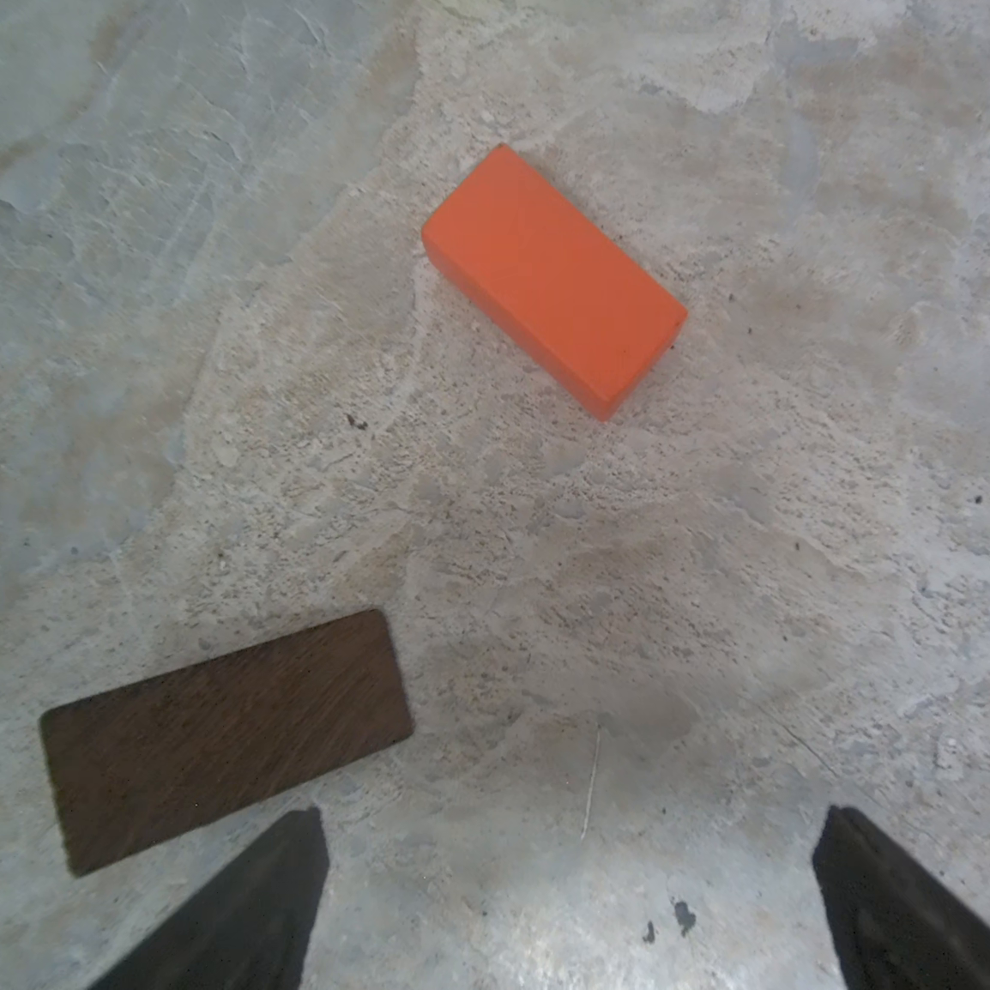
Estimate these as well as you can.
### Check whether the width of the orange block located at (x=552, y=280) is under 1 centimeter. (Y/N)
N.

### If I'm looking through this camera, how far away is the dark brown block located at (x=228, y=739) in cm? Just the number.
12.1

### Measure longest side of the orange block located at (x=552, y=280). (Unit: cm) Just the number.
6.1

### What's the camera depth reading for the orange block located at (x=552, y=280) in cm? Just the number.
13.6

